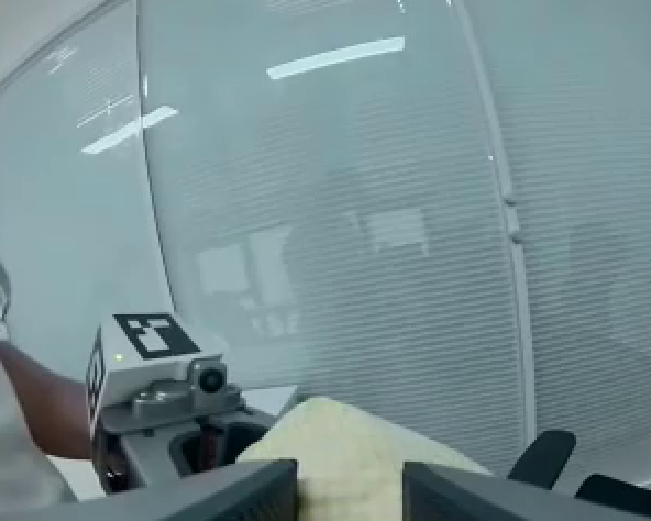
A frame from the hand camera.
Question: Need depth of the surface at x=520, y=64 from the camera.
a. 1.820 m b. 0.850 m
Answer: b. 0.850 m

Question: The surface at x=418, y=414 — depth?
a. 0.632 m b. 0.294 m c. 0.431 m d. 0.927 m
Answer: d. 0.927 m

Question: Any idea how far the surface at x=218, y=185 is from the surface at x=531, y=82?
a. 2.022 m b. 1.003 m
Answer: b. 1.003 m

